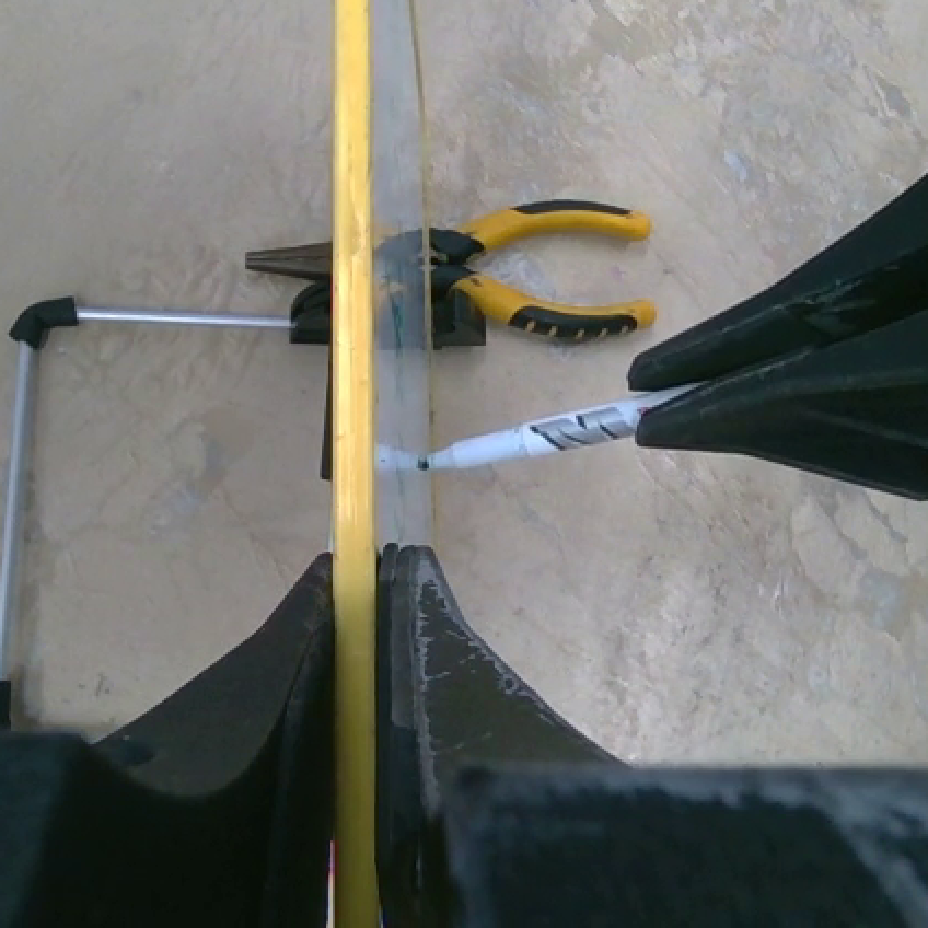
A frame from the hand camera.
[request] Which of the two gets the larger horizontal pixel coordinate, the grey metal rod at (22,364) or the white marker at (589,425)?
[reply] The white marker.
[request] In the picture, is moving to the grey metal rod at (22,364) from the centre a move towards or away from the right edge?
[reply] Away from.
